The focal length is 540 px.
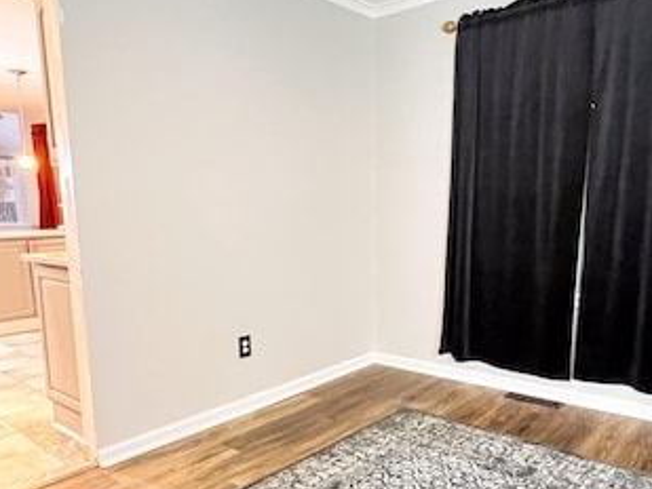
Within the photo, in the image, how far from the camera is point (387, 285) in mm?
3880

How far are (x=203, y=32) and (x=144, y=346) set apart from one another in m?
1.57

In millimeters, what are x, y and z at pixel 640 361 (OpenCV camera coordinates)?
(1642, 609, 2561)

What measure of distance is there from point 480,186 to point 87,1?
2181 millimetres

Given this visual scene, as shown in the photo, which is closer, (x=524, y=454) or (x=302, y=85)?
(x=524, y=454)

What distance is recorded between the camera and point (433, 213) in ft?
11.7

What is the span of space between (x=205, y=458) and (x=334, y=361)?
1.32m

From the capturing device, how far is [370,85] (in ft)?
12.6

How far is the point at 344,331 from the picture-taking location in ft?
12.3

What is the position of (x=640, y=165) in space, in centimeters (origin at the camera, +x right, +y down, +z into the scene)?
(159, -39, 256)

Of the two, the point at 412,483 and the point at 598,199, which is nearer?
the point at 412,483

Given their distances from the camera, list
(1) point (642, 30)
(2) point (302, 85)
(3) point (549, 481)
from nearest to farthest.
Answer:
(3) point (549, 481) → (1) point (642, 30) → (2) point (302, 85)

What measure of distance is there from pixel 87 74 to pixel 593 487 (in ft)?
8.95

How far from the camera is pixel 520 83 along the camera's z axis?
302 centimetres

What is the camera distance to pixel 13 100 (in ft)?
24.8

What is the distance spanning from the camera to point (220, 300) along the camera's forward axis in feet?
9.71

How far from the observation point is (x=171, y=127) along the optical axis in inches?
107

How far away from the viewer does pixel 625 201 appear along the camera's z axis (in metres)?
2.61

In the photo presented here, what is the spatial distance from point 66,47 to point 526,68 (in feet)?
7.44

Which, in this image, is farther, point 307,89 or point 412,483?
point 307,89

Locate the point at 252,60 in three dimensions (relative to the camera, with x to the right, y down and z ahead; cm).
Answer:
(-37, -98, 307)

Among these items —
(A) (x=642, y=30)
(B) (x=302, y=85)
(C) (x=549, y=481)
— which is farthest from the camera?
(B) (x=302, y=85)

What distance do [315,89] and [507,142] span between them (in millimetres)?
1217
